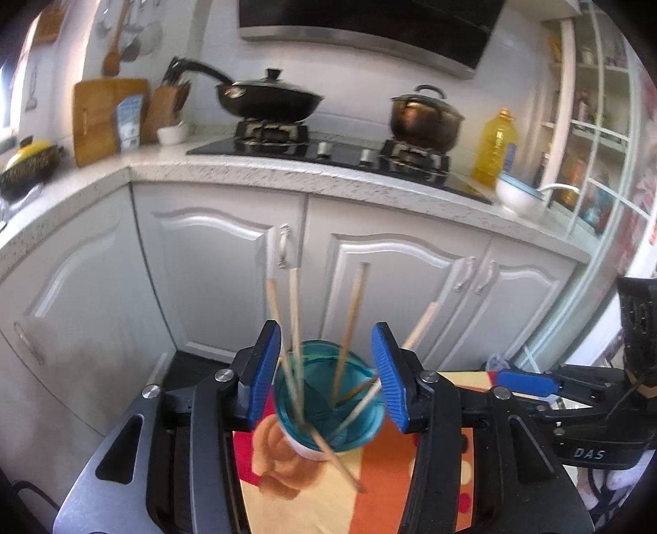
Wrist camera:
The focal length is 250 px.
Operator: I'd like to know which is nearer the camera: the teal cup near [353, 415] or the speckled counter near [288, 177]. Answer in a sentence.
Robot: It's the teal cup.
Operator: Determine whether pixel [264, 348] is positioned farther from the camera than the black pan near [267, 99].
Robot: no
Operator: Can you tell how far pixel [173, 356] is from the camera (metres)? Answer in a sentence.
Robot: I'd say 0.806 metres.
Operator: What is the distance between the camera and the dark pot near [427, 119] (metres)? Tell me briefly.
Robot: Maybe 0.544 metres.
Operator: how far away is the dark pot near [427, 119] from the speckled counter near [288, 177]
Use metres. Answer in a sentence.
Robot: They're about 0.419 metres apart.
